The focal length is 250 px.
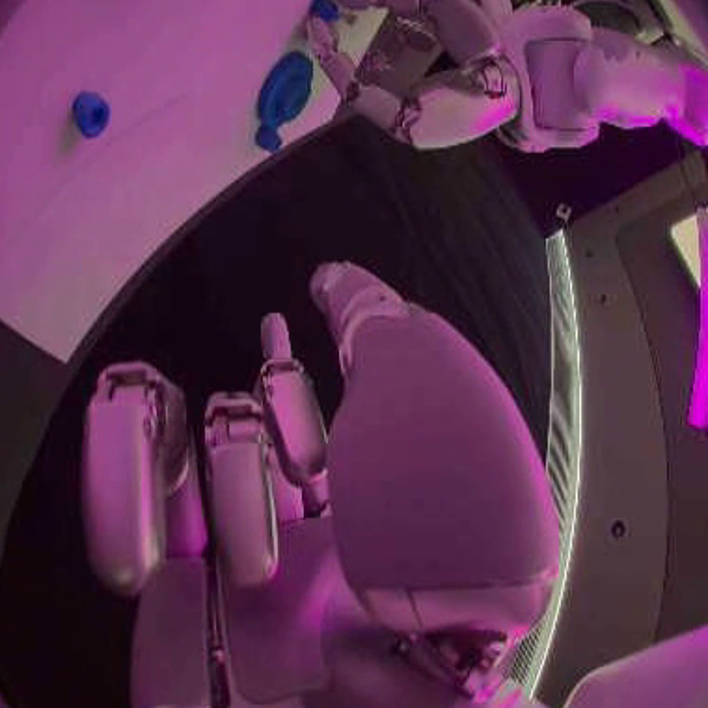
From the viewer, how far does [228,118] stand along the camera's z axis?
0.147m

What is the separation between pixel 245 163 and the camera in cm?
21.2

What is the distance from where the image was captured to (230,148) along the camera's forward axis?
0.574 ft

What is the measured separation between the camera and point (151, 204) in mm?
133

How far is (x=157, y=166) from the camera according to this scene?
116mm

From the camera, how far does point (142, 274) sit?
174mm

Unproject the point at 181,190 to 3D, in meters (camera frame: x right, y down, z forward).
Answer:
(-0.136, -0.106, 0.157)

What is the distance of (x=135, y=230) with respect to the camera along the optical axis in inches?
5.14

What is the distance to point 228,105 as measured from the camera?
13.6 cm

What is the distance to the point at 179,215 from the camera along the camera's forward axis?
0.569ft
